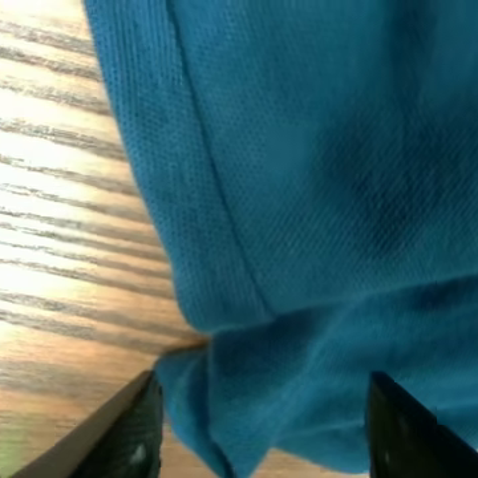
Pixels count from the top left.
* **the cloth at (409, 158) vertical displacement from gripper boresight, wrist camera (inches; use signs: + is down):** -1.9
* **fingertip-to-cloth at (409, 158) lateral offset (inches; use signs: + is right):** 1.1
* **the cloth at (409, 158) offset from the gripper tips along pointing direction (inches):** 0.5
